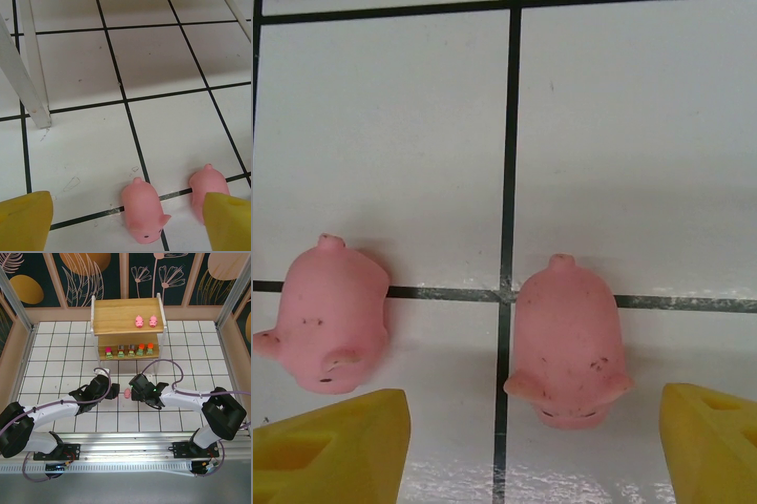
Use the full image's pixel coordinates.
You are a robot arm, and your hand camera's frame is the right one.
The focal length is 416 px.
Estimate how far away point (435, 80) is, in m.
0.14
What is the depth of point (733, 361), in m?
0.12
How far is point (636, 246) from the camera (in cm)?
13.1
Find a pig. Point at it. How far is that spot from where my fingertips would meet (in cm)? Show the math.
Where the fingertips would meet: at (532, 409), depth ≈ 9.3 cm
Pig: at (566, 341), depth ≈ 10.8 cm
Ahead = object depth − fingertip depth = 10.8 − 9.3 = 1.5 cm
Right of the fingertips ≈ 0.9 cm
Down from the fingertips ≈ -1.2 cm
Straight-line distance = √(ahead² + right² + down²) = √(1.5² + 0.9² + (-1.2)²) = 2.1 cm
